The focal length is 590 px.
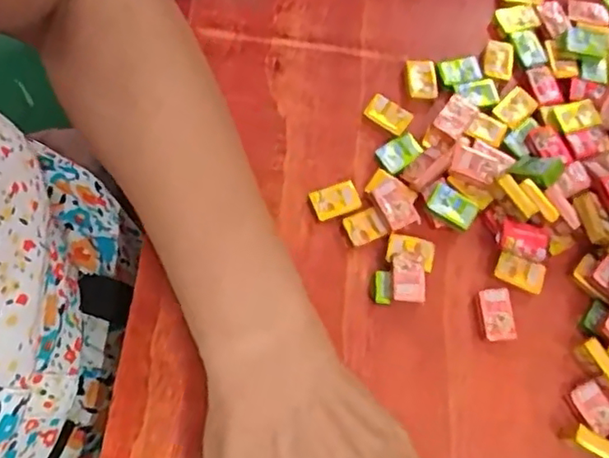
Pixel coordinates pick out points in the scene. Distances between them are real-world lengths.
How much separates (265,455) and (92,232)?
197mm

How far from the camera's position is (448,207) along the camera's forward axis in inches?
12.31

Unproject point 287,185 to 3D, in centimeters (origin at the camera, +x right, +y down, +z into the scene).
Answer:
(-0.9, -2.4, 32.7)

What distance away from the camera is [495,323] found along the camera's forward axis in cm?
30.4

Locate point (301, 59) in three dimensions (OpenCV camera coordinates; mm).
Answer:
(-2, -102, 355)

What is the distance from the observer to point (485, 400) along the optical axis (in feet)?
0.987

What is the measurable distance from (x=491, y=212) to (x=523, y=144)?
0.046 m

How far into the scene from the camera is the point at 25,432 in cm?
26.8

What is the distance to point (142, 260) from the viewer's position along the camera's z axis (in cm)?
29.6

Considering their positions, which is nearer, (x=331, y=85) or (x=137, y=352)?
(x=137, y=352)

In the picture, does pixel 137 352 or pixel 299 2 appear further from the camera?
pixel 299 2

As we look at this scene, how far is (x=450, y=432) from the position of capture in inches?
11.76

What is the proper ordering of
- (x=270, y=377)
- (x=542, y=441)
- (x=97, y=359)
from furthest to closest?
(x=97, y=359) > (x=542, y=441) > (x=270, y=377)

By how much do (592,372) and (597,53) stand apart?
0.188 m

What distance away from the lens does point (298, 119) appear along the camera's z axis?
1.131ft

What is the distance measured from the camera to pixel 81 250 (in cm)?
35.0

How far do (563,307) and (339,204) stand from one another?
0.133m

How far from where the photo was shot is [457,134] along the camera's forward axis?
13.13 inches

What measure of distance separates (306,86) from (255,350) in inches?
6.88

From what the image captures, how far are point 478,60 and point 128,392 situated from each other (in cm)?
27.2

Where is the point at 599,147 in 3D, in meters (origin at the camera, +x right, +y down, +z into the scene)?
(0.166, -0.046, 0.331)

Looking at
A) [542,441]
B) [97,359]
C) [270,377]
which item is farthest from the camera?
[97,359]

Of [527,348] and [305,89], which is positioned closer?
[527,348]
